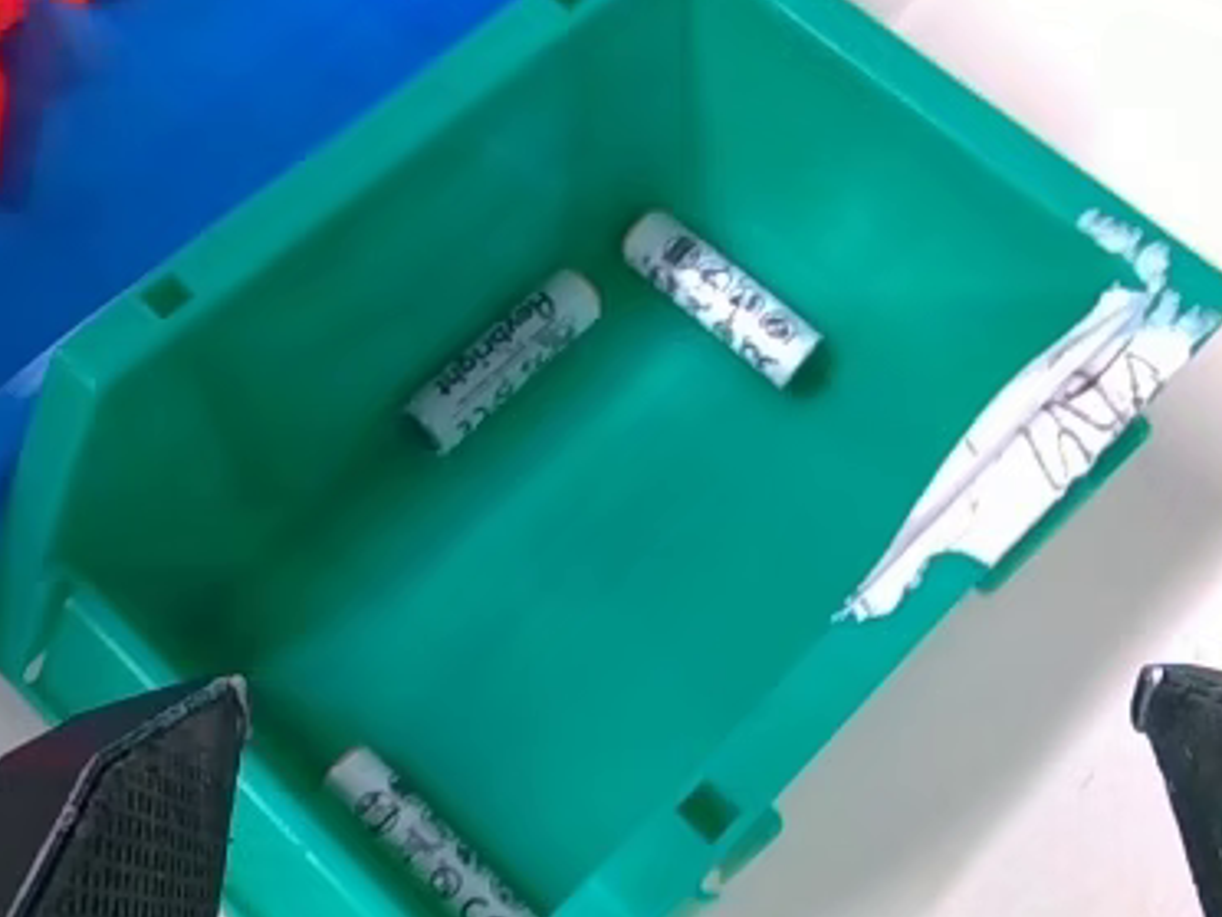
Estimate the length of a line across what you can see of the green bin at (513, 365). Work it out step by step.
Actual span: about 11.8 cm
Endpoints: (319, 151), (842, 728)
Span in the image = sqrt((842 - 319)^2 + (728 - 151)^2) = 779 px
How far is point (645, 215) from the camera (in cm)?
27.0
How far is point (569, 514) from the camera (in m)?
0.263
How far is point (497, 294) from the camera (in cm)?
25.3
